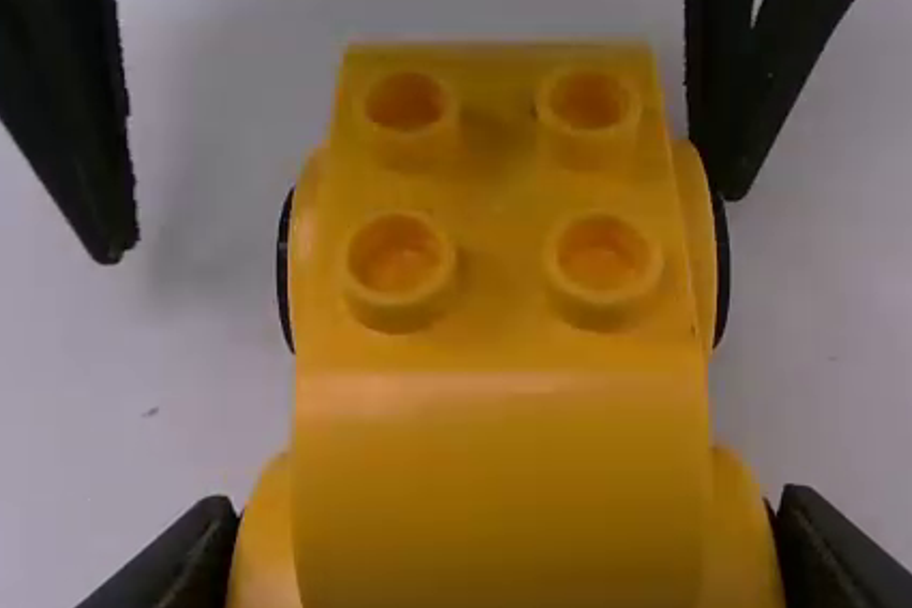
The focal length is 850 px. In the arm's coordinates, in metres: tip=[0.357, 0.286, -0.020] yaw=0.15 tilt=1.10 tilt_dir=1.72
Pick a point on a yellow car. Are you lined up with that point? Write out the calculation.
Yellow car: pixel (496, 462)
Spot straight below the gripper: (510, 544)
Gap right in the image ≈ 0.000 m
Gap up in the image ≈ -0.003 m
Image right, in the arm's axes = (cos(yaw), sin(yaw)) = (cos(0.15), sin(0.15)) = (0.989, 0.149)
Image up, in the arm's axes = (-sin(yaw), cos(yaw)) = (-0.149, 0.989)
Move = gap right × image right + gap up × image up = 0.000 × (0.989, 0.149) + (-0.003) × (-0.149, 0.989) = (0.000, -0.003) m
New position = tip + move = (0.357, 0.286) + (0.000, -0.003) = (0.357, 0.283) m
Length of the move = √(0.000² + (-0.003)²) = 0.003 m
Lined up (within 0.02 m)? 0.003 < 0.02, so yes
